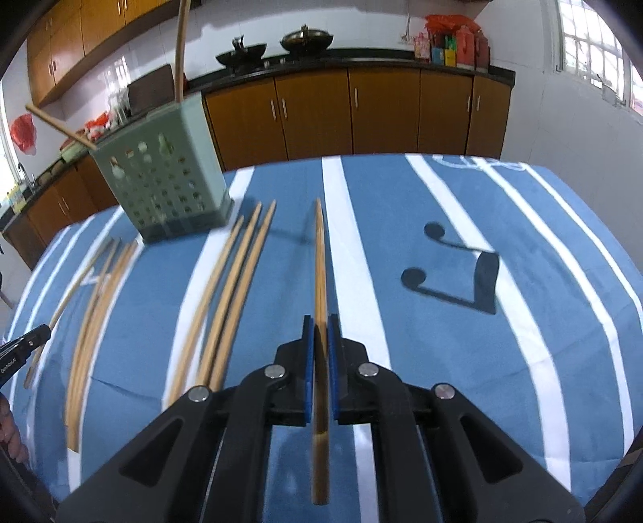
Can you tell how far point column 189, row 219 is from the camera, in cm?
25.0cm
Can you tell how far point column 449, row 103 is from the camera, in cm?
112.5cm
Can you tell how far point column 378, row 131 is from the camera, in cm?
126.7cm
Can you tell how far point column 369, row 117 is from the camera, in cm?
120.1cm
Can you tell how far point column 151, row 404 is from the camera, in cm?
12.9cm
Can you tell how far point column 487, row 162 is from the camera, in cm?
34.1cm
